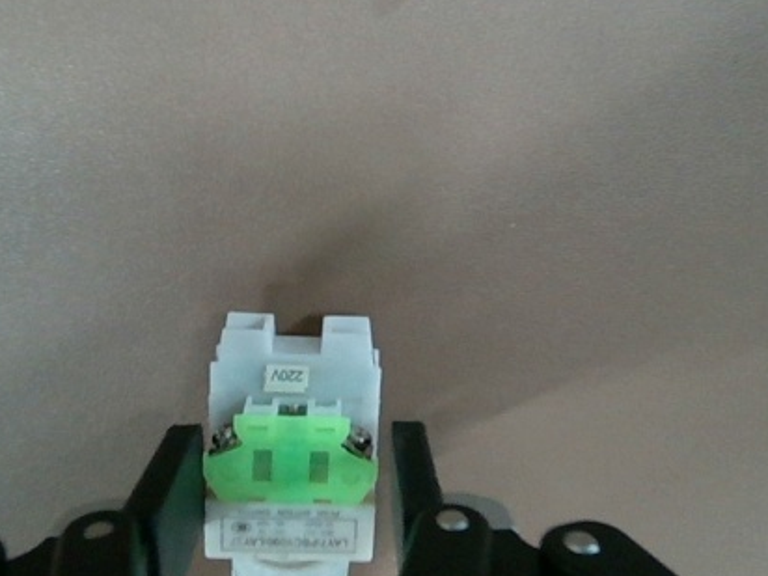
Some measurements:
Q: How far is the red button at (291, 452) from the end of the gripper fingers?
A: 0.7 inches
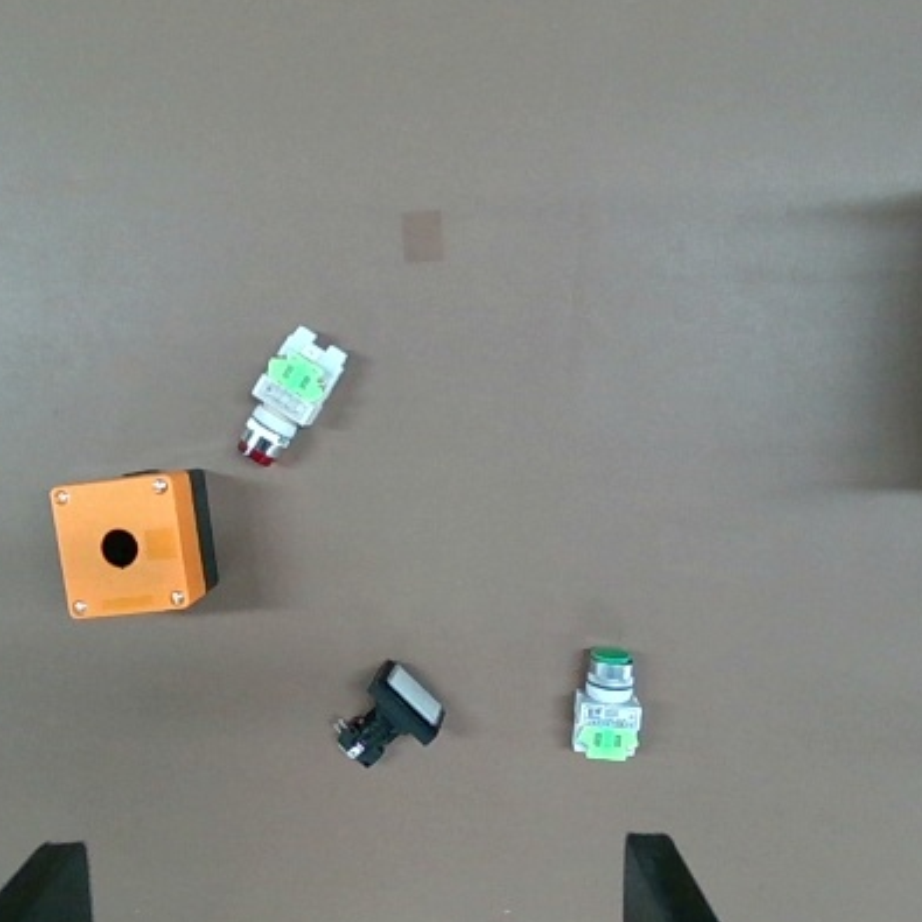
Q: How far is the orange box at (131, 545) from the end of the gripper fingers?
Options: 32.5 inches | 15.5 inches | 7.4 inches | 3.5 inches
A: 15.5 inches
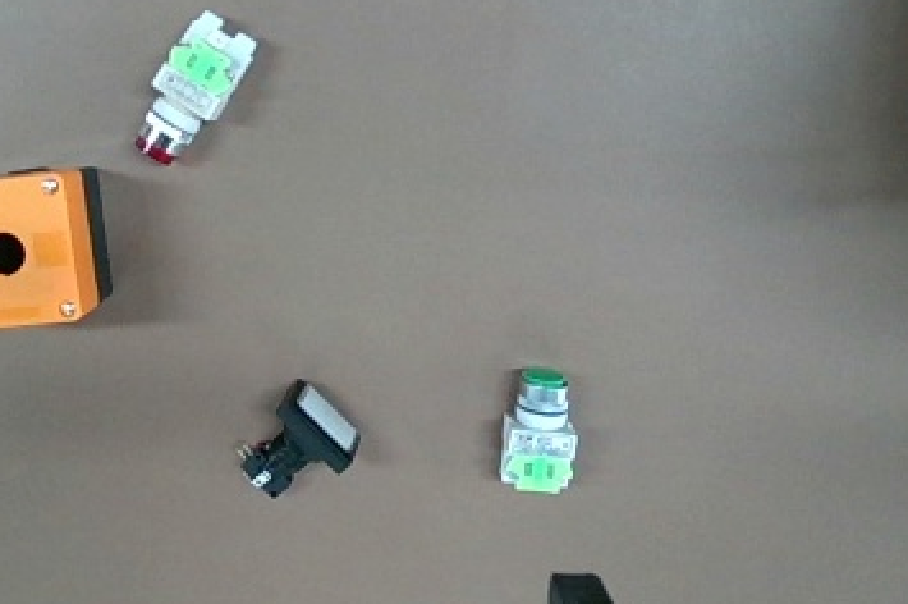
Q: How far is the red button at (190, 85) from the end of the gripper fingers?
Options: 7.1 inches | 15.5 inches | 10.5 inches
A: 15.5 inches
